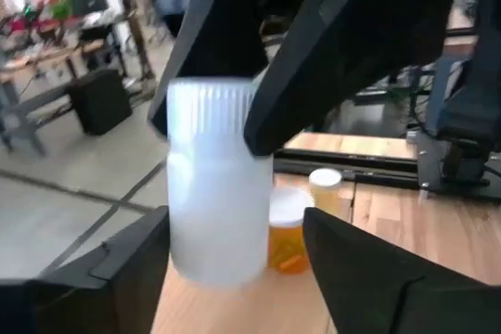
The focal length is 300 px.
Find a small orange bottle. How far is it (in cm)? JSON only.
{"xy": [291, 199], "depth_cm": 24.2}
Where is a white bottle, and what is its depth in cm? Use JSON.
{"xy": [219, 177], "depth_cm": 8.5}
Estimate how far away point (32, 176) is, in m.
2.667
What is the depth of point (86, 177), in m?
2.490
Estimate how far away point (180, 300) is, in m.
0.259
